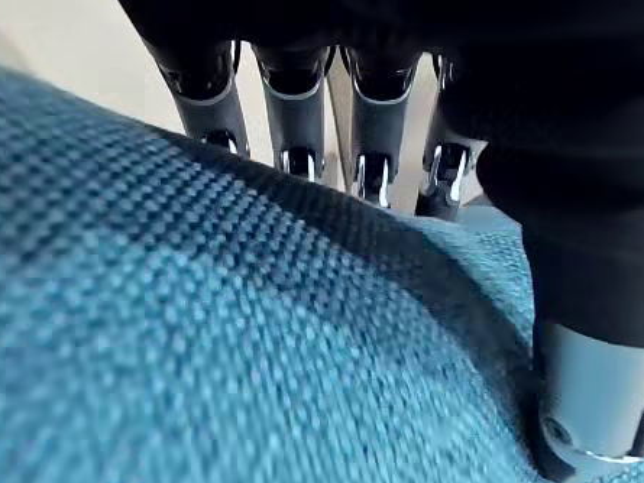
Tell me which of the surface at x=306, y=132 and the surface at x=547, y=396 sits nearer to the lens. the surface at x=547, y=396
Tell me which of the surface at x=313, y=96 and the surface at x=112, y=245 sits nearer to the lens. the surface at x=112, y=245
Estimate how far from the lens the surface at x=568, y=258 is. 6.4 cm
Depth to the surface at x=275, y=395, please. 6.7 cm
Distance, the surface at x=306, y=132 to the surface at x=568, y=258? 10.0 cm
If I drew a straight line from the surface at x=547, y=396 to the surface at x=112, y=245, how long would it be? 7.9 cm
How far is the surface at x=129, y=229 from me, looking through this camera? 6.9 cm
